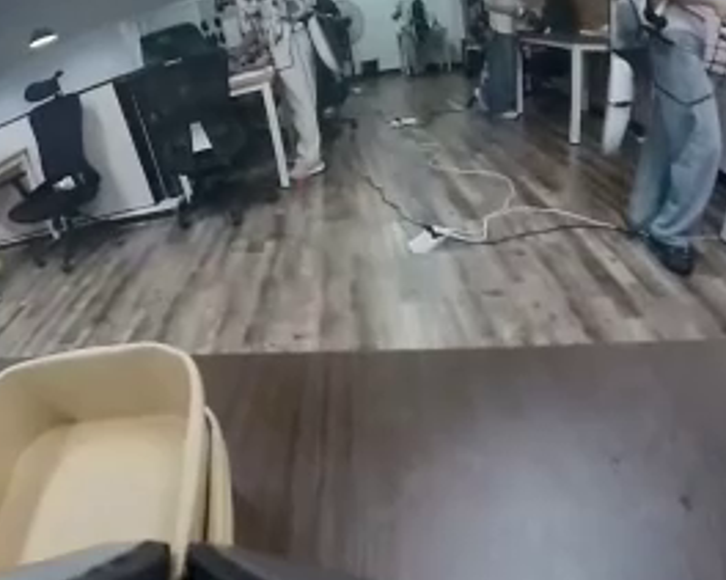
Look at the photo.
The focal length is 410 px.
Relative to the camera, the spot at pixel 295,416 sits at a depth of 0.22 meters.
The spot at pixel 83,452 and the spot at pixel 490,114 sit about 4.39 meters from each other.
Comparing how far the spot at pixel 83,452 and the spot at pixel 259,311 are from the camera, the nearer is the spot at pixel 83,452.
